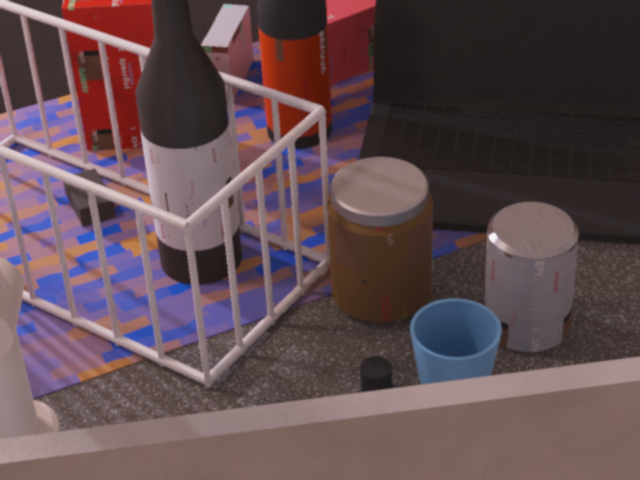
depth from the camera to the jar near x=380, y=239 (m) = 1.16
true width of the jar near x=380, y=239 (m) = 0.09
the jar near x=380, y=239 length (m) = 0.14
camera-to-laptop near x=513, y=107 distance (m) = 1.46
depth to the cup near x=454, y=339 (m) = 1.15
